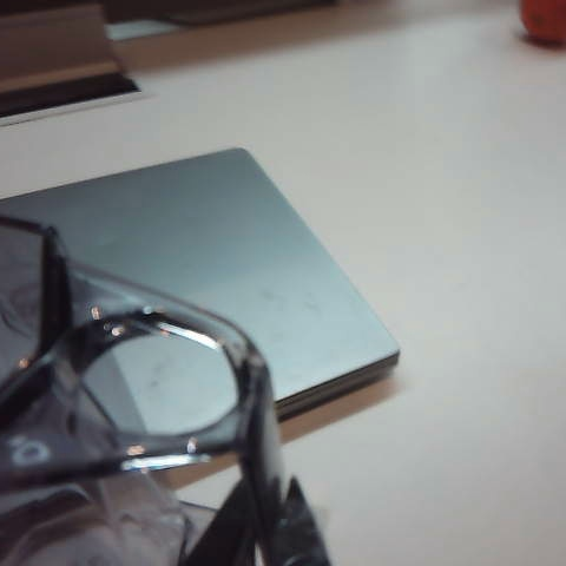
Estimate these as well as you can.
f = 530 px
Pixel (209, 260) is 0.8 in above the table.
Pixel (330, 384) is 0.7 in above the table.
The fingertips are 5.6 in off the table.
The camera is 9.3 in above the table.
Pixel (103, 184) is 0.8 in above the table.
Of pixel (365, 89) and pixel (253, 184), pixel (253, 184) is higher.
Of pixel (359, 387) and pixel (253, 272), pixel (359, 387) is lower.
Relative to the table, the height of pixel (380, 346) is 0.8 in.
